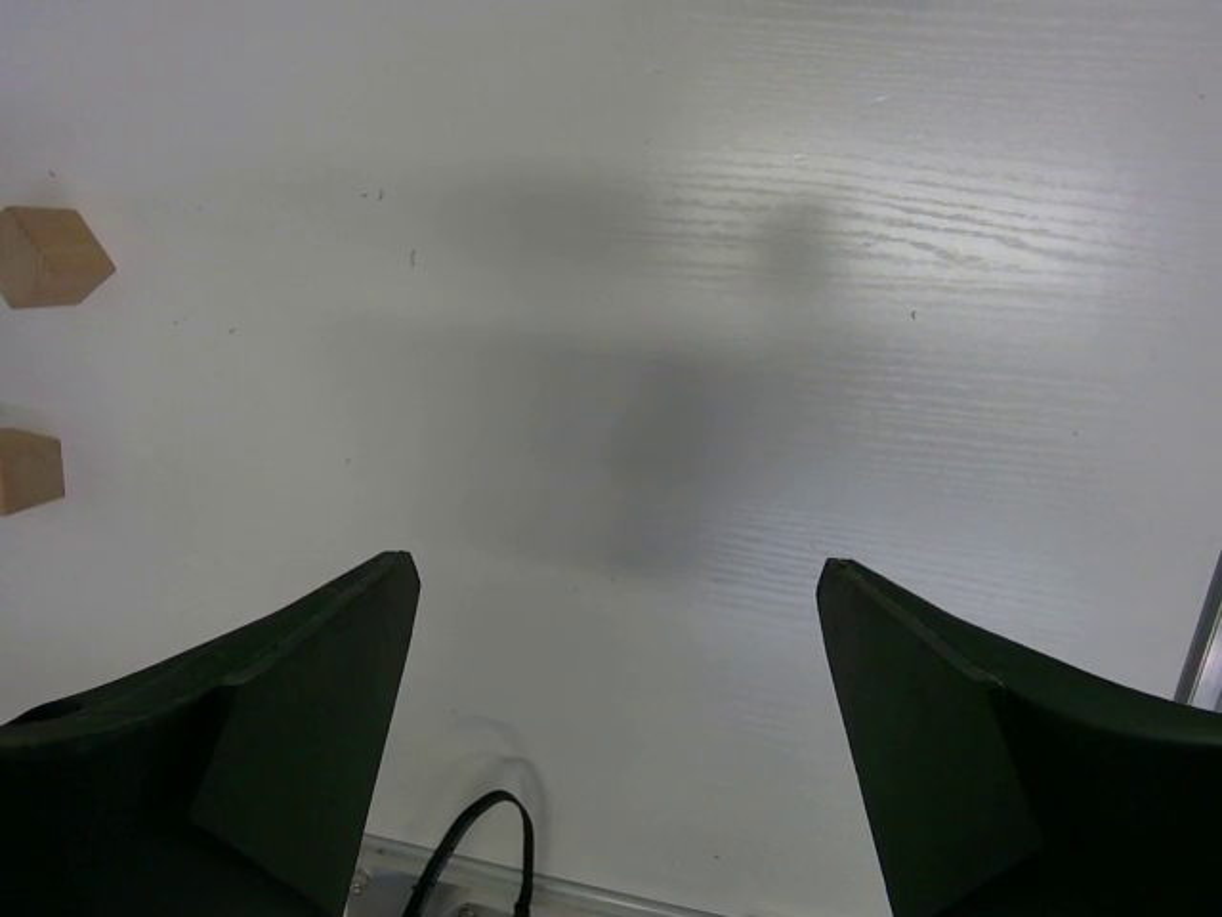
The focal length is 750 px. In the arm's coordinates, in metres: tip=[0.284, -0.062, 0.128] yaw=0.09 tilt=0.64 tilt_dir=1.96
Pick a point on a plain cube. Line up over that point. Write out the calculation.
Plain cube: at (52, 262)
Where the gripper would land: (698, 431)
Gap right in the image ≈ -0.254 m
Gap up in the image ≈ 0.065 m
Image right, in the arm's axes = (cos(yaw), sin(yaw)) = (cos(0.09), sin(0.09)) = (0.996, 0.090)
Image up, in the arm's axes = (-sin(yaw), cos(yaw)) = (-0.090, 0.996)
Move = gap right × image right + gap up × image up = -0.254 × (0.996, 0.090) + 0.065 × (-0.090, 0.996) = (-0.259, 0.042) m
Target = tip + move = (0.284, -0.062) + (-0.259, 0.042) = (0.025, -0.020) m
Length of the move = √((-0.259)² + 0.042²) = 0.262 m
Lined up before the move (within 0.02 m)? 0.262 ≥ 0.02, so no
